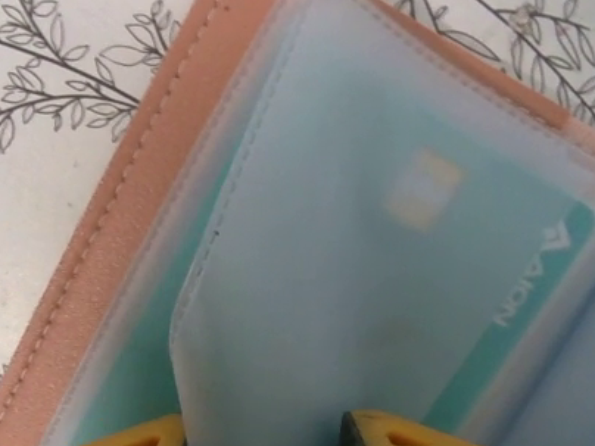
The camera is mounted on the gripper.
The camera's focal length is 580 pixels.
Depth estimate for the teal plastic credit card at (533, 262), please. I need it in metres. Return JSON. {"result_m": 0.090}
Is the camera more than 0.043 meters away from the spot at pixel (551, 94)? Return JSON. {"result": true}
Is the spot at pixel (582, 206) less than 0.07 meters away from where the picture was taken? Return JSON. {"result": false}
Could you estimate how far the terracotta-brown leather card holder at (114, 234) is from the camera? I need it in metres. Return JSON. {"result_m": 0.096}
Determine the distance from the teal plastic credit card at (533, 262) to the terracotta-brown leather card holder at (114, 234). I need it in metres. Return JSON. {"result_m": 0.067}
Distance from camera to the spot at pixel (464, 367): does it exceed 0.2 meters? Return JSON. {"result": false}
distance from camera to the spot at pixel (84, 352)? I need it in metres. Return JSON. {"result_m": 0.098}
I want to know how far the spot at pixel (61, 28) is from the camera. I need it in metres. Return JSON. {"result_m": 0.092}
